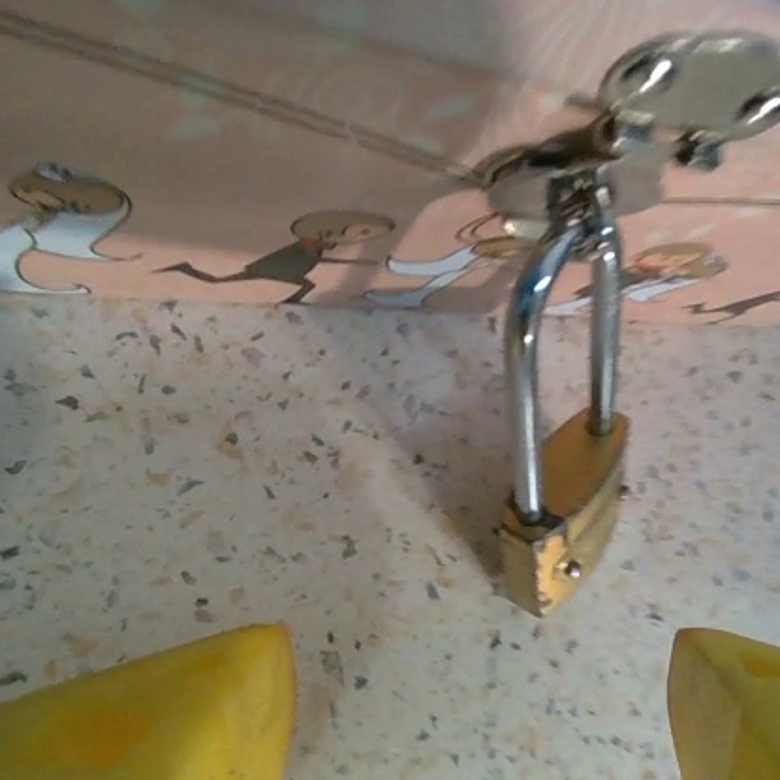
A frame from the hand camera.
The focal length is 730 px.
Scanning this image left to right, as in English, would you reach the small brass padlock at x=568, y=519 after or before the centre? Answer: after
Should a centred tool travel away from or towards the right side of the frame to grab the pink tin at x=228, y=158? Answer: away from
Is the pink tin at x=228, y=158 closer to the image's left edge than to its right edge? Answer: yes
